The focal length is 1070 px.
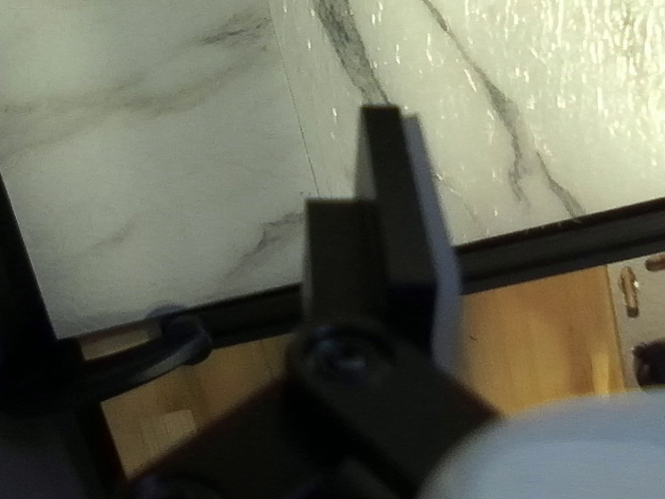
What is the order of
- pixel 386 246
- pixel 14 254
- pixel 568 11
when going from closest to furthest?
pixel 386 246 → pixel 568 11 → pixel 14 254

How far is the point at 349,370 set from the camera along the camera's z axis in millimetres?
107

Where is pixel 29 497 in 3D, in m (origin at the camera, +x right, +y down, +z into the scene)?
(-0.160, 0.130, 0.585)

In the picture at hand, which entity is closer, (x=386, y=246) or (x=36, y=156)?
(x=386, y=246)

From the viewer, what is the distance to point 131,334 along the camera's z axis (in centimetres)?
59.1

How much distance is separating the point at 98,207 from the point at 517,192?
214 millimetres

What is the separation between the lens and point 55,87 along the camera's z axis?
534mm

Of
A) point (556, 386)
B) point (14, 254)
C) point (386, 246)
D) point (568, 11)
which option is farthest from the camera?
point (556, 386)

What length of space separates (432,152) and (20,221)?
21.4 centimetres

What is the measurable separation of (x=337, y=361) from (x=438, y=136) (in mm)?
453

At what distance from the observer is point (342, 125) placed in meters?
0.548

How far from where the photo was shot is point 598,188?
0.566 m

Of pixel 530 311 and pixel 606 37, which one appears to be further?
pixel 530 311

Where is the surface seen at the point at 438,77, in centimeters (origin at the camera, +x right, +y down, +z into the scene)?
(5.2, -8.5, 54.0)

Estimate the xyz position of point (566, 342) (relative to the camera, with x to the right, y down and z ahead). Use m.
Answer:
(0.124, 0.049, 0.604)

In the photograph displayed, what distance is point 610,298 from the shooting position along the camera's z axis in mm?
592

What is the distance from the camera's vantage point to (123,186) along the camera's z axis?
557 millimetres

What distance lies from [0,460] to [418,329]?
49.0 cm

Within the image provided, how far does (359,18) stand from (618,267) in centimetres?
18.9

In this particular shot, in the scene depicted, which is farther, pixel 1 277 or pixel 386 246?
pixel 1 277

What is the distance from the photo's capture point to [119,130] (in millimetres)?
544

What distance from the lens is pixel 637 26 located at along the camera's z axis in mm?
533

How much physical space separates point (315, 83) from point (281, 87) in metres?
0.017
